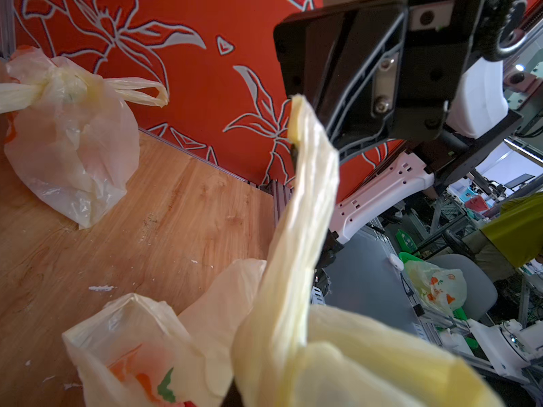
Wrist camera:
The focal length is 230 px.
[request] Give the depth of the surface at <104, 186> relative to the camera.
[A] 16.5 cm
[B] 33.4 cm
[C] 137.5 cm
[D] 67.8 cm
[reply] B
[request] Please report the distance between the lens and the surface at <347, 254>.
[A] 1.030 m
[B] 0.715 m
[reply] B
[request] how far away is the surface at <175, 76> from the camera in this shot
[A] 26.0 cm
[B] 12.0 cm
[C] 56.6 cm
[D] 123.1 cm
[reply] C
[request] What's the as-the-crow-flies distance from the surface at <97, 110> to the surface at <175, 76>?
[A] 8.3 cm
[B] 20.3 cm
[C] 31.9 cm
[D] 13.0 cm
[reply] C
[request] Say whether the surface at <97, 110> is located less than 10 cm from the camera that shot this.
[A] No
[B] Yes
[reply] A
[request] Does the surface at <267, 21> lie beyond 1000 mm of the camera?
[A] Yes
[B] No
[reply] B
